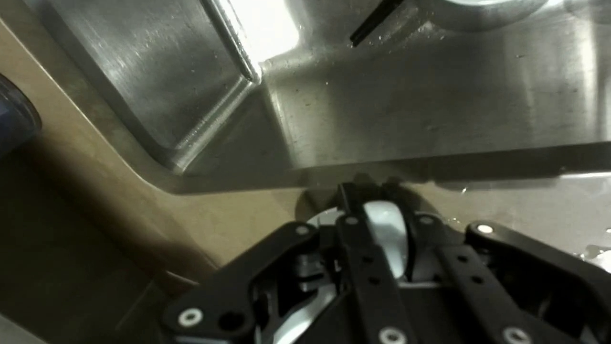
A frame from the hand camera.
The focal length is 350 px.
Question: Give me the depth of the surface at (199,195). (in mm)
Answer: 259 millimeters.

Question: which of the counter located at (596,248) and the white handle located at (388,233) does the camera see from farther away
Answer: The counter.

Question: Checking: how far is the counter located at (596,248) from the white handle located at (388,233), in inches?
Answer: 4.4 inches.

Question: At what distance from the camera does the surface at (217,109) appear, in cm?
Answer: 33.4 centimeters.

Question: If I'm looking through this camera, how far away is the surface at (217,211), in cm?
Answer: 26.3 centimeters.

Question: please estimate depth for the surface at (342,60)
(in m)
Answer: 0.335 meters.

